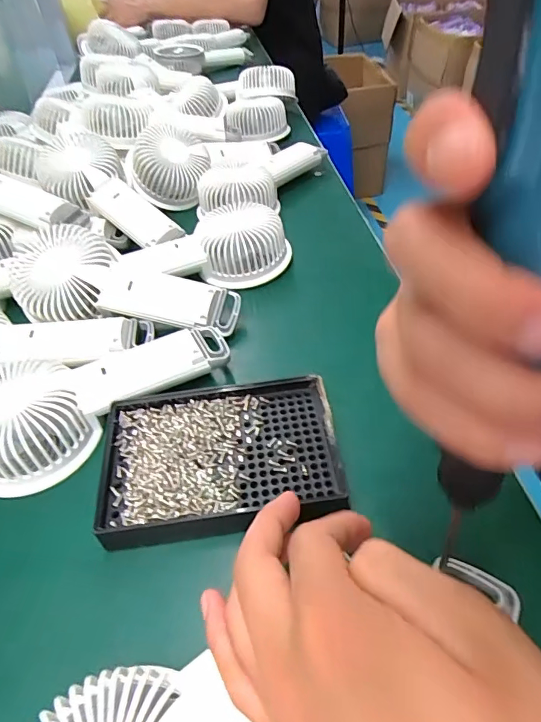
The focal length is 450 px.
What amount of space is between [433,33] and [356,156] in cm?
90.0

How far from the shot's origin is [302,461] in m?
0.268

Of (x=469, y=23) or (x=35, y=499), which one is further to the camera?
(x=469, y=23)

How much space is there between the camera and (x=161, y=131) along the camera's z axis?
0.493 meters

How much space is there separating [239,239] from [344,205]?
0.161 m

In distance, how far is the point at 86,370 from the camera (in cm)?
30.2

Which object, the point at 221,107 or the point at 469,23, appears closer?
the point at 221,107

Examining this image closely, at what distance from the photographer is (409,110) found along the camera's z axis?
87.46 inches

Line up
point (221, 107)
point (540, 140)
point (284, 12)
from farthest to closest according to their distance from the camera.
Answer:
point (284, 12)
point (221, 107)
point (540, 140)

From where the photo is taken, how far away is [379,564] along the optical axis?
0.144 meters

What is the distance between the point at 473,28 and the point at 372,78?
539mm

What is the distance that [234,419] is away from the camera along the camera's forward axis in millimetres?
290

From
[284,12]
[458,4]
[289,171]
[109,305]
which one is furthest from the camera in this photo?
[458,4]

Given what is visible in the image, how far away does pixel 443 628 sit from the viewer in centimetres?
12.4

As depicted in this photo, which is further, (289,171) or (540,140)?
(289,171)

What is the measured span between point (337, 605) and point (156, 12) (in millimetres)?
1198

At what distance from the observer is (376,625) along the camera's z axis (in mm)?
129

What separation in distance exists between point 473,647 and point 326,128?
4.554ft

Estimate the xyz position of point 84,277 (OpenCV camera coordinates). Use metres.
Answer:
(-0.142, -0.064, 0.344)

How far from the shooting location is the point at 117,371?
0.999 feet

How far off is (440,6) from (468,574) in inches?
110.98

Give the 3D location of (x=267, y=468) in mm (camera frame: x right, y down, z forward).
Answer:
(-2, 63, 265)

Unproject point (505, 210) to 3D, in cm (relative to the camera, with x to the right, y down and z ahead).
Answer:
(5.7, -3.6, 10.9)
